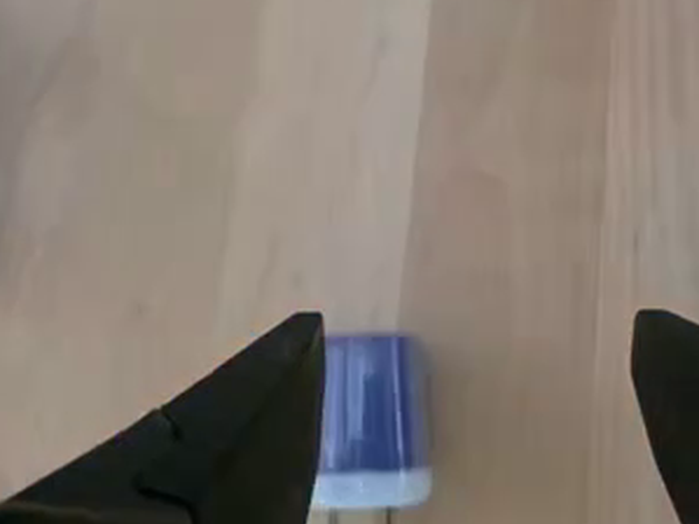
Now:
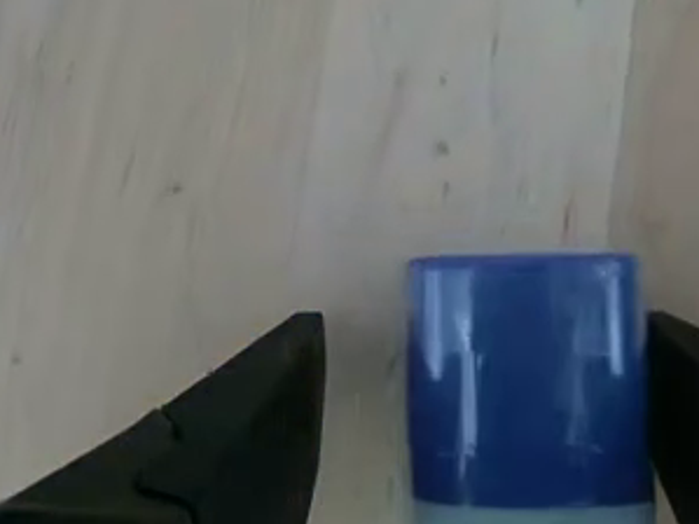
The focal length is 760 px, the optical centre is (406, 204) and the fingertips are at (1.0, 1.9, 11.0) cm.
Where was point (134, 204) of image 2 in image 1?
[115, 320]
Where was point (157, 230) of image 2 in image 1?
[129, 336]
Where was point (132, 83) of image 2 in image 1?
[115, 246]
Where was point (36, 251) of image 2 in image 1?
[54, 351]
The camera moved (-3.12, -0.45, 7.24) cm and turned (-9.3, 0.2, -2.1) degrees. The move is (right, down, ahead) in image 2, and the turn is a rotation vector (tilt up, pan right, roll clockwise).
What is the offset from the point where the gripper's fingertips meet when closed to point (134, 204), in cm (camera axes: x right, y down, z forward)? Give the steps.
Same point in image 1: (115, 320)
Lens distortion: small
With the camera's turn undone = (115, 320) rotated by (9.3, -0.2, 2.1) degrees = (113, 185)
Disparity in x = 113 - 134 = -21 px
Pixels from centre = 113 - 406 = -293 px
Depth = (focal length × move right - pixels from centre × move ahead) / disparity = (760 × (-3.12) - (-293) × 7.24) / (-21) = (-2371.2 - (-2121.32)) / (-21) = -249.88 / (-21) = 11.9 cm
Right of the camera = (x - centre x) × depth / focal length = (134 - 406) × 11.9 / 760 = -4.3 cm
Down from the camera = (y - centre y) × depth / focal length = (204 - 204) × 11.9 / 760 = 0.0 cm
From the fingertips = (right, down, depth) - fingertips = (-4.3, 0.0, 11.9) - (1.0, 1.9, 11.0) = (-5.3, -1.9, 0.9) cm
Between the fingers? no
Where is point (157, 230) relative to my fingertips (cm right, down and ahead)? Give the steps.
Same point in image 1: (129, 336)
Lens distortion: small
With the camera's turn undone = (129, 336) rotated by (9.3, -0.2, 2.1) degrees = (127, 201)
Disparity in x = 127 - 157 = -30 px
Pixels from centre = 127 - 406 = -279 px
Depth = (focal length × move right - pixels from centre × move ahead) / disparity = (760 × (-3.12) - (-279) × 7.24) / (-30) = (-2371.2 - (-2019.96)) / (-30) = -351.24 / (-30) = 11.7 cm
Right of the camera = (x - centre x) × depth / focal length = (157 - 406) × 11.7 / 760 = -3.8 cm
Down from the camera = (y - centre y) × depth / focal length = (230 - 204) × 11.7 / 760 = 0.4 cm
From the fingertips = (right, down, depth) - fingertips = (-3.8, 0.4, 11.7) - (1.0, 1.9, 11.0) = (-4.8, -1.5, 0.7) cm
Between the fingers? maybe
